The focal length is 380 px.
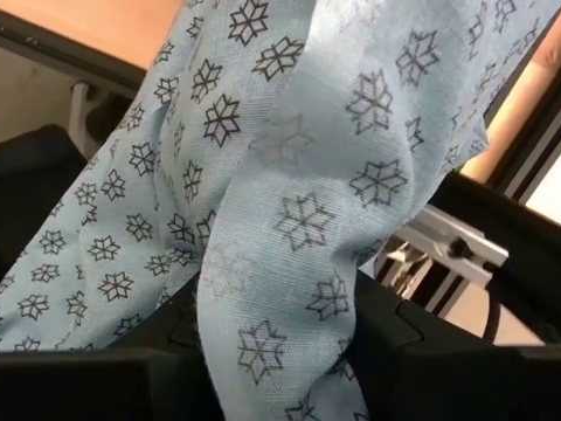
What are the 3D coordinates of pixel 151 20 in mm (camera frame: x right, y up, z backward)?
(-75, 111, -215)

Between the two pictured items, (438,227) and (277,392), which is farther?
(438,227)

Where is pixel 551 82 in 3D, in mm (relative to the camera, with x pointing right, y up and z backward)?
(174, 83, -262)

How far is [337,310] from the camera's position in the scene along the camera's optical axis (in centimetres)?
7.1

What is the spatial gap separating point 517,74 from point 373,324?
24.8 cm

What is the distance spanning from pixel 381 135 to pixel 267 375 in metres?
0.047

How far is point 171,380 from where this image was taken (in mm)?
39

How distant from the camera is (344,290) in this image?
0.236 ft

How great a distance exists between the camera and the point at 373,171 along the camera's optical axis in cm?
7.3

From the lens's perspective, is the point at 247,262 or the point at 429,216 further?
the point at 429,216

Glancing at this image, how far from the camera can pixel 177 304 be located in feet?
0.239

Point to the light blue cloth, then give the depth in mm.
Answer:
(264, 333), 67 mm

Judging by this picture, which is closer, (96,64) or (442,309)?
(96,64)

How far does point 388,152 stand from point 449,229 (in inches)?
5.61

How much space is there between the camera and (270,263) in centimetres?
6.8

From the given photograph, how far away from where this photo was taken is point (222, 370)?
6.4 cm

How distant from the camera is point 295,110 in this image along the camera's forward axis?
71 mm

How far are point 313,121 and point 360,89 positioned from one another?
0.033ft
